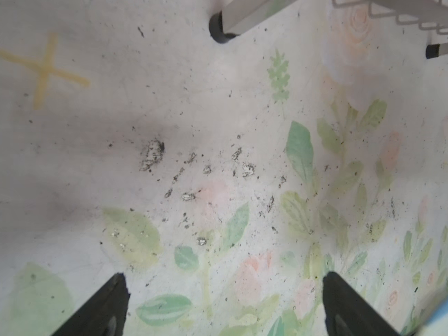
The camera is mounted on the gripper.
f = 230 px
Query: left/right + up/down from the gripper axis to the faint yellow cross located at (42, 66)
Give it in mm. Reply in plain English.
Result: It's 81 mm left and 75 mm up.
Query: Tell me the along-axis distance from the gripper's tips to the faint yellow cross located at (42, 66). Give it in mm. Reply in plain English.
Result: About 46 mm, forward only.
